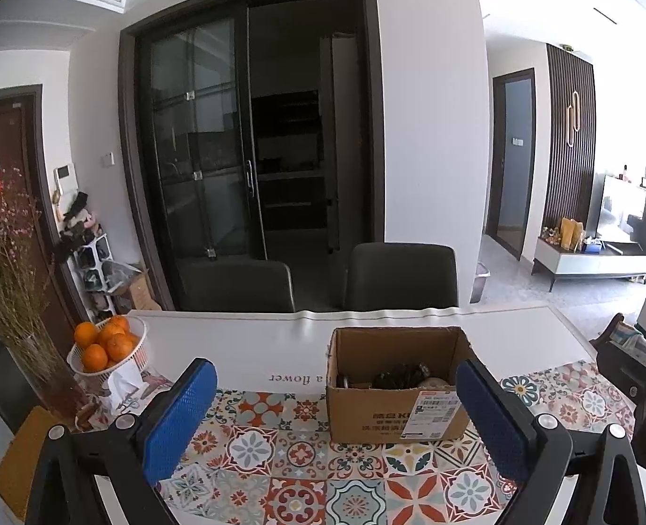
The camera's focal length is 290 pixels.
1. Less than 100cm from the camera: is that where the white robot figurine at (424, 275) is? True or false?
not visible
